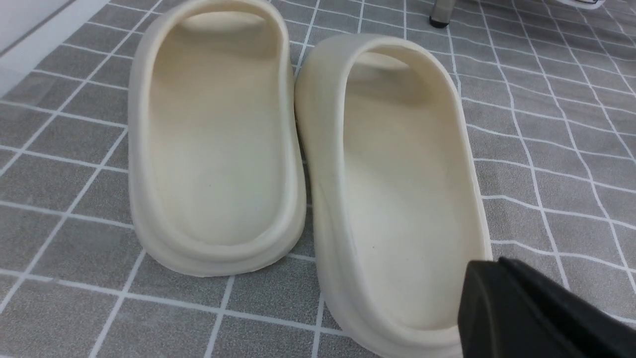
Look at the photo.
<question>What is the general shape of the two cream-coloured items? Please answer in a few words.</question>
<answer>Elongated, with rounded ends</answer>
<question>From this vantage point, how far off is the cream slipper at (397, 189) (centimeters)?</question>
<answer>27.1 cm</answer>
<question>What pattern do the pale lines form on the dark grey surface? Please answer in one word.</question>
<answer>Grid</answer>
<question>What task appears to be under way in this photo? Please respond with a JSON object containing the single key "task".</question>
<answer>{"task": "handling or arranging a pair of slippers"}</answer>
